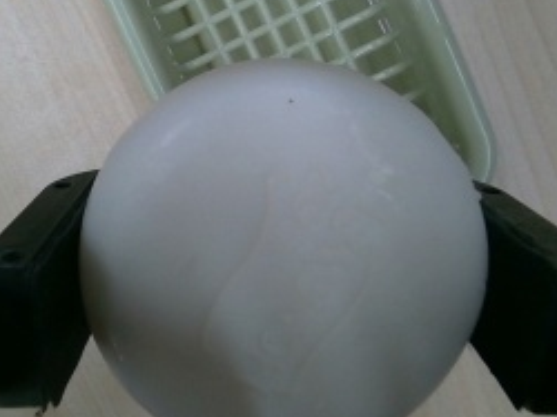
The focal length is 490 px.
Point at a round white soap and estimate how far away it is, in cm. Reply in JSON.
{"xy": [284, 253], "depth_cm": 6.8}
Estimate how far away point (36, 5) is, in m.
0.173
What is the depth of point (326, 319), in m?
0.069
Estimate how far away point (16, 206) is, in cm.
18.1
